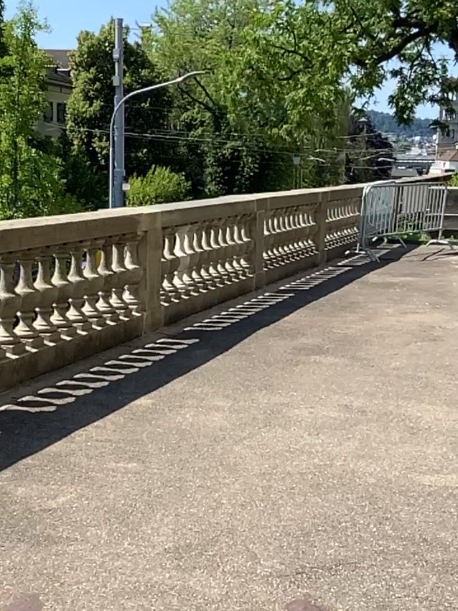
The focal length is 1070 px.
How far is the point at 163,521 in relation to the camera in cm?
450

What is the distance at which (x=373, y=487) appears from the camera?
4897 mm

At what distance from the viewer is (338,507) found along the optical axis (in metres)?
4.66

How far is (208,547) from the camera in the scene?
4.19 meters

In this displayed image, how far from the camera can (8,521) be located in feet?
14.8

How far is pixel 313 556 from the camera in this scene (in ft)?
13.3
